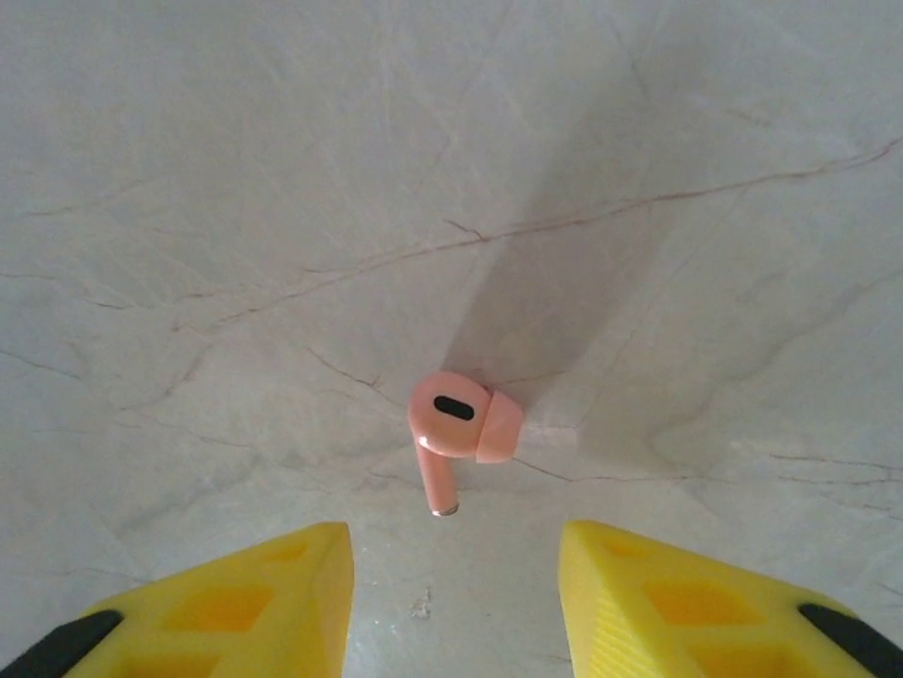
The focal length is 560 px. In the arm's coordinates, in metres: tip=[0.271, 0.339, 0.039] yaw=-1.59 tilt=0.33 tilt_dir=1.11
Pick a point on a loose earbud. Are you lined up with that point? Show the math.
Loose earbud: pixel (455, 425)
Spot straight below the gripper: (488, 472)
Offset right in the picture ≈ -0.005 m
Offset up in the picture ≈ 0.014 m
Picture right, in the arm's axes = (cos(yaw), sin(yaw)) = (cos(-1.59), sin(-1.59)) = (-0.019, -1.000)
Picture up, in the arm's axes = (-sin(yaw), cos(yaw)) = (1.000, -0.019)
Move = offset right × picture right + offset up × picture up = -0.005 × (-0.019, -1.000) + 0.014 × (1.000, -0.019) = (0.014, 0.005) m
Target = tip + move = (0.271, 0.339) + (0.014, 0.005) = (0.285, 0.344) m
Distance to move = √(0.014² + 0.005²) = 0.015 m
Lined up (within 0.02 m)? 0.015 < 0.02, so yes
